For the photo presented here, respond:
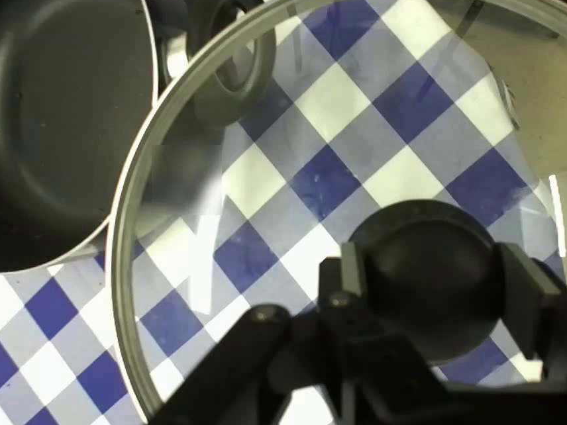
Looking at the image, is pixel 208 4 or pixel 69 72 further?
pixel 69 72

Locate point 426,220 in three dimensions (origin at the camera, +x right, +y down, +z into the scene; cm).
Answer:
(4.9, 0.3, 16.2)

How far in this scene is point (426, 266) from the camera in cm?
15.5

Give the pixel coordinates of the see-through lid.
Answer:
(337, 160)

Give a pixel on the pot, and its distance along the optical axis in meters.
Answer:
(24, 127), 0.449 meters

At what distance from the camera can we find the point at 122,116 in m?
0.417

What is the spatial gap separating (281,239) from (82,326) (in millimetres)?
199

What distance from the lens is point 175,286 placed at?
405 mm

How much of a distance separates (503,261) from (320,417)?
265mm

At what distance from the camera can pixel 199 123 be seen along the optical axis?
23.0cm

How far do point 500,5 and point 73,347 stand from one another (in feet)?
1.384

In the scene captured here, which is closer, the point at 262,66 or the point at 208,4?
the point at 262,66

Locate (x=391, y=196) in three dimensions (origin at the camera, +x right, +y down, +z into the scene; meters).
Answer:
(0.078, -0.011, 0.347)

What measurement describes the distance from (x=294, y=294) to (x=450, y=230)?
8.96 inches

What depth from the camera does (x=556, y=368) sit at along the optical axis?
11.4 cm

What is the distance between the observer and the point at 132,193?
0.707 feet

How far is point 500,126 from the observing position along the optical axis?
321 mm

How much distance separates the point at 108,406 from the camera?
43.7 centimetres

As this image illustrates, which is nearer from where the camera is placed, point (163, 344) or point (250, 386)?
point (250, 386)
